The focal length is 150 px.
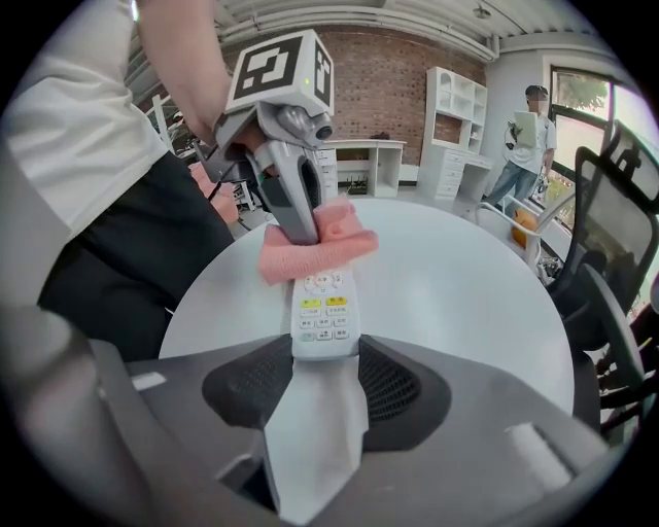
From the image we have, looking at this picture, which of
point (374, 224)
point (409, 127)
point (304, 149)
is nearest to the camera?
point (304, 149)

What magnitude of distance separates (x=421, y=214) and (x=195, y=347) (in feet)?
1.25

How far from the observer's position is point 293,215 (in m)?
0.13

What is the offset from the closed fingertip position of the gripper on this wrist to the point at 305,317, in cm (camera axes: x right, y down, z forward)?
(-1.2, -0.7, 1.1)

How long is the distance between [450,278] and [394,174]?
7.524 feet

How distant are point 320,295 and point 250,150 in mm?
141

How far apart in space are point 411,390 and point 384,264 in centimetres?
14.3

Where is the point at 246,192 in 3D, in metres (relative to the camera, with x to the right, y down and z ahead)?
(-1.144, -0.925, 1.890)

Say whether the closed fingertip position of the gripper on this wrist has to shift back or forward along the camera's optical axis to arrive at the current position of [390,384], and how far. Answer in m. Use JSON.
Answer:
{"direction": "back", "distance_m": 0.037}

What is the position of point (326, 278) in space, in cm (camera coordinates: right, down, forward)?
(-0.2, 1.7, 13.7)

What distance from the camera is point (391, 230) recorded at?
229mm

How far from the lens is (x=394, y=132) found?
1912mm

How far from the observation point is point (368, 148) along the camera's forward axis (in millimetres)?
1997

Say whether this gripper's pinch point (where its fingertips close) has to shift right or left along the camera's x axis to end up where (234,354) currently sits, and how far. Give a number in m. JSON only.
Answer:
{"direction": "left", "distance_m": 0.047}

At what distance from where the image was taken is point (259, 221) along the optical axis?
1816 mm

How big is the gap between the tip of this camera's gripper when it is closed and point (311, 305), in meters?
0.02

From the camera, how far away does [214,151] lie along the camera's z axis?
4.77 inches

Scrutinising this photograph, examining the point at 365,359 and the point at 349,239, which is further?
the point at 349,239

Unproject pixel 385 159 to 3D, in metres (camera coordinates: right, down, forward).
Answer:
(0.837, -1.502, 1.985)

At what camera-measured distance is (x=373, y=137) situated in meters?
1.99

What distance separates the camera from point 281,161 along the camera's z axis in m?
0.11

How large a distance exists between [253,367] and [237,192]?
2429mm

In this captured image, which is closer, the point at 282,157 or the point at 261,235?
the point at 282,157

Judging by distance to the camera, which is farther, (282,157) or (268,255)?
(268,255)

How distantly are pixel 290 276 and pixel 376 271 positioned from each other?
3.82 inches

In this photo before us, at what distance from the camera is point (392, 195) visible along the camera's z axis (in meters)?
2.12

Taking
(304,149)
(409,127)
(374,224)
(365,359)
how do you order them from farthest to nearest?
1. (409,127)
2. (374,224)
3. (304,149)
4. (365,359)
